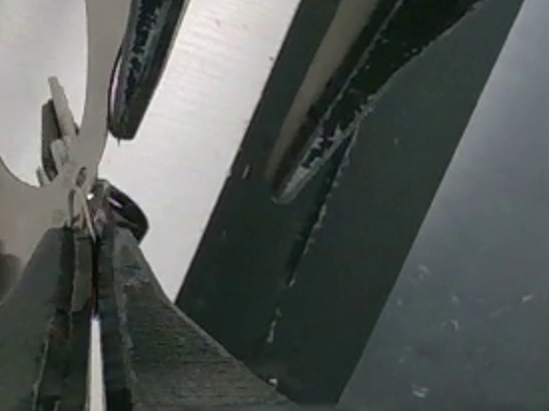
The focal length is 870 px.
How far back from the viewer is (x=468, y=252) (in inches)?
22.20

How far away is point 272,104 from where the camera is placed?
48.6 cm

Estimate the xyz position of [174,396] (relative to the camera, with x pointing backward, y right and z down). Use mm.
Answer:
(-80, -9, 17)

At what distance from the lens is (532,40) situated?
0.54 meters

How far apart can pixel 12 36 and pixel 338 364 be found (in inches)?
10.94

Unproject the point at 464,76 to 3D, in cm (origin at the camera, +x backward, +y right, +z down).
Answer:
(-52.7, 10.7, -7.5)

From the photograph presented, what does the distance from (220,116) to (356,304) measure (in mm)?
147

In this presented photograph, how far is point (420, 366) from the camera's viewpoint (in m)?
0.57

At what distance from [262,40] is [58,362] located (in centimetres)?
39.9

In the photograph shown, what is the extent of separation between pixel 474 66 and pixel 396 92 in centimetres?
5.1

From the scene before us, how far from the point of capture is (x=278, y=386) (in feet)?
1.76

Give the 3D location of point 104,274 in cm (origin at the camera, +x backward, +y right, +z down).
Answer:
(-11.8, -2.3, 0.9)

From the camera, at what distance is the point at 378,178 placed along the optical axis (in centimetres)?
52.4

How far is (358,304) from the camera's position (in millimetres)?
542

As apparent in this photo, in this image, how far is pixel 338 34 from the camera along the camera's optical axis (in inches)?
5.86

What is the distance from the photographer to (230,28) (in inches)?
18.27
